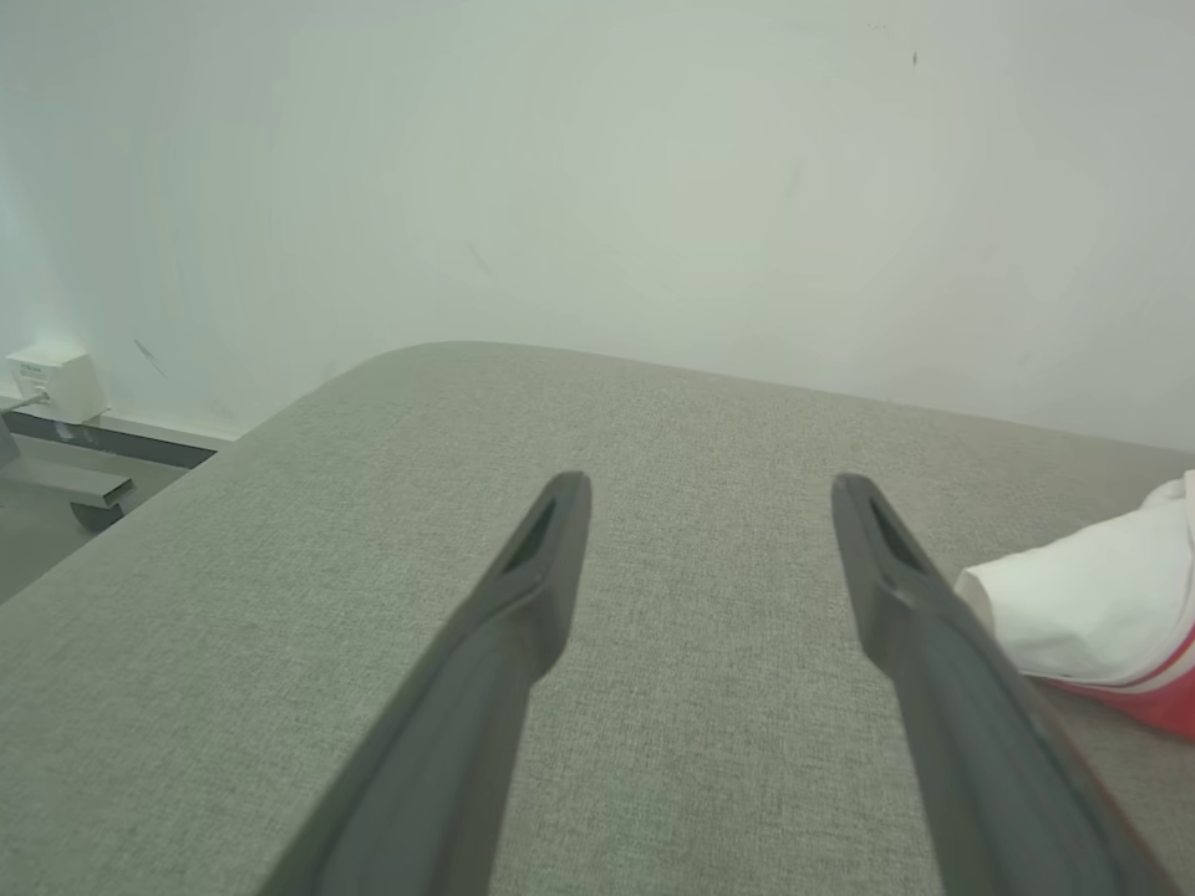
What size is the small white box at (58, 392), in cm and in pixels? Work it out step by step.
Real span ≈ 10.6 cm
Edge pixels: (46, 344), (66, 422)
Apparent span = sqrt((66 - 46)^2 + (422 - 344)^2) = 81 px
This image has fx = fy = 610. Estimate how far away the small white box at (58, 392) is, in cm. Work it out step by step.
Depth = focal length * real span / apparent span = 610 * 10.6 / 81 = 79.8 cm
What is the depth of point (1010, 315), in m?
0.594
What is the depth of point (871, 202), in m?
0.565
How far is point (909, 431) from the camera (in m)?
0.408
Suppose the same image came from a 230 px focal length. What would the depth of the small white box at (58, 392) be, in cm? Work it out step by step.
Depth = focal length * real span / apparent span = 230 * 10.6 / 81 = 30.1 cm
